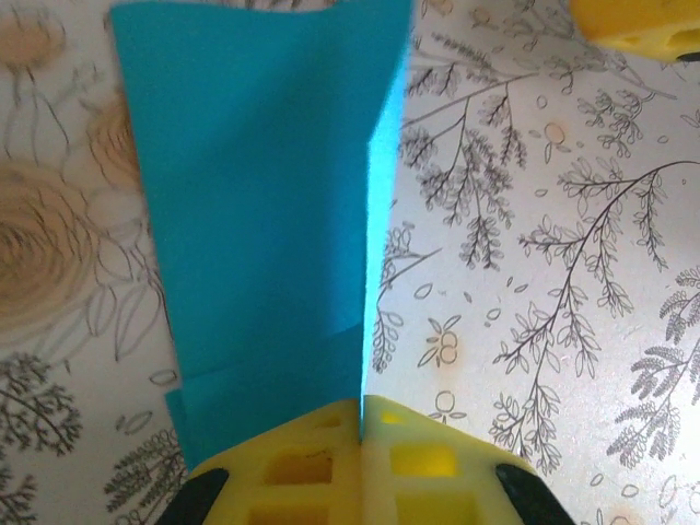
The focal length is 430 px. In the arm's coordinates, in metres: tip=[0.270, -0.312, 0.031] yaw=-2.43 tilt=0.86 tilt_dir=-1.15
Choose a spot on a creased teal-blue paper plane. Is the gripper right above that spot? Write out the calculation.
Creased teal-blue paper plane: at (266, 114)
Spot straight below the gripper: (345, 419)
Offset right in the image ≈ -0.025 m
Offset up in the image ≈ 0.078 m
Image right, in the arm's axes = (cos(yaw), sin(yaw)) = (cos(-2.43), sin(-2.43)) = (-0.757, -0.653)
Image up, in the arm's axes = (-sin(yaw), cos(yaw)) = (0.653, -0.757)
Move = offset right · image right + offset up · image up = -0.025 · (-0.757, -0.653) + 0.078 · (0.653, -0.757) = (0.070, -0.043) m
Goal = tip + move = (0.270, -0.312) + (0.070, -0.043) = (0.340, -0.355) m
Distance to move = √(0.070² + (-0.043)²) = 0.082 m
Lined up (within 0.02 m)? 0.082 ≥ 0.02, so no
